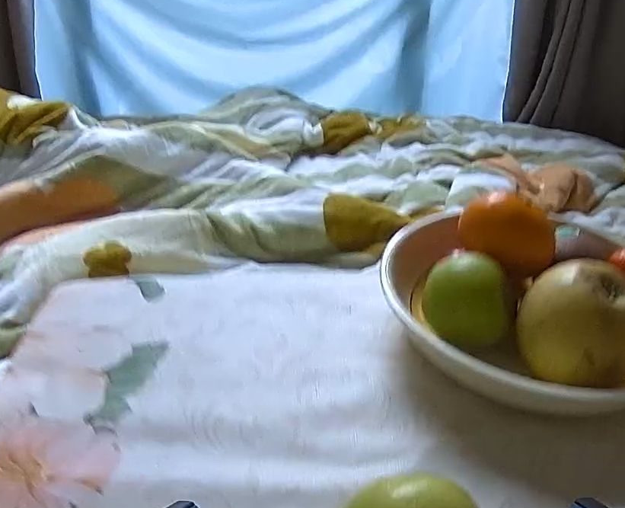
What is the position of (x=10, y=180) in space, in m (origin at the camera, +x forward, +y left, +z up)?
(0.873, 0.515, 0.149)

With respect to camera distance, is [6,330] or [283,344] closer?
[283,344]

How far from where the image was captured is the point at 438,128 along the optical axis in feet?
3.776

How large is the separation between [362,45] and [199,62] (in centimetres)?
42.5

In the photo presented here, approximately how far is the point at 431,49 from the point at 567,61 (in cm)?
36.0

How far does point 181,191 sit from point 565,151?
780 millimetres

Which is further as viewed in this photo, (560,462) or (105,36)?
(105,36)

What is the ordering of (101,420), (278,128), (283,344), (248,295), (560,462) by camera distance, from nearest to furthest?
1. (560,462)
2. (101,420)
3. (283,344)
4. (248,295)
5. (278,128)

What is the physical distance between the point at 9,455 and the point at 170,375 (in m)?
0.097

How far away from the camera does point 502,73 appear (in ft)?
4.878

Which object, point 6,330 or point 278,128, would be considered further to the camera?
point 278,128

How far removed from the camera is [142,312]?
0.345 metres

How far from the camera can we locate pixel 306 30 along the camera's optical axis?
1.418 metres

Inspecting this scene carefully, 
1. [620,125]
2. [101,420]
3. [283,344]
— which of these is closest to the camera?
[101,420]

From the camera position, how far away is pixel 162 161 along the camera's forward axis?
0.892m

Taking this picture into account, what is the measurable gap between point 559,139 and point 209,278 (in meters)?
1.075

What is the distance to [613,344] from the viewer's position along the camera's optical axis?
237mm

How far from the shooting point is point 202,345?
314mm

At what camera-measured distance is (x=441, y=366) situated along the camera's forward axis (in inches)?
10.49

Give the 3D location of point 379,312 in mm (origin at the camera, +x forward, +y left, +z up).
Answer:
(337, -40, -35)

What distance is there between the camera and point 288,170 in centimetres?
104.9

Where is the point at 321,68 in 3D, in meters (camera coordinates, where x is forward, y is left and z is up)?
(1.467, -0.013, 0.499)

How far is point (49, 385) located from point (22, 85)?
1274 mm
